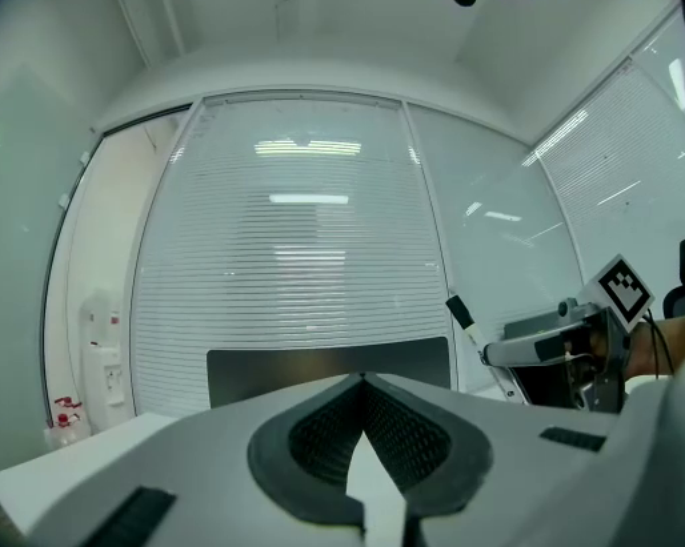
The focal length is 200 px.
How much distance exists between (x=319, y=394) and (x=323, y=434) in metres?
0.017

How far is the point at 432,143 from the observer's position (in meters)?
0.939

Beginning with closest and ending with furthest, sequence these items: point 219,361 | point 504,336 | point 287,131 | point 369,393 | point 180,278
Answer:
point 369,393 < point 219,361 < point 180,278 < point 504,336 < point 287,131

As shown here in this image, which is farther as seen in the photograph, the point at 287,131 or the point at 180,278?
the point at 287,131

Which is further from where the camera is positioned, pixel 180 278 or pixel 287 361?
pixel 180 278

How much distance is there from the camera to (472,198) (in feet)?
2.827

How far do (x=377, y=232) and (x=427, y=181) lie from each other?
38.6 centimetres

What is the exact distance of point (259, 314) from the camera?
24.83 inches

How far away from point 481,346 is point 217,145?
1199 mm

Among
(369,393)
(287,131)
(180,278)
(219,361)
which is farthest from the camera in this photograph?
(287,131)

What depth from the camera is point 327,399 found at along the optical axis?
0.248 feet

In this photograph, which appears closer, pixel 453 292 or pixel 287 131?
pixel 453 292

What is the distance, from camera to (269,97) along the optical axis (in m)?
0.929

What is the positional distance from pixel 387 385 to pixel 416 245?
741mm

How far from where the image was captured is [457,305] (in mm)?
206

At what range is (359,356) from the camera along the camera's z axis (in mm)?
592

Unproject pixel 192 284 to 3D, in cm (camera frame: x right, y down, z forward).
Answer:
(-53.0, 3.6, 62.8)

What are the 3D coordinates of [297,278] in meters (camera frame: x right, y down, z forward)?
(-0.152, 0.018, 0.677)

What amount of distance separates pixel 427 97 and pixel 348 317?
1540mm

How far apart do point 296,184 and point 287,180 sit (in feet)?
0.149

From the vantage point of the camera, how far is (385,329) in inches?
25.92

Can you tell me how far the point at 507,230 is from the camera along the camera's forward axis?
0.843m

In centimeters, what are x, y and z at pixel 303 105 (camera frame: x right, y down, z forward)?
(-23.4, -94.2, 93.5)
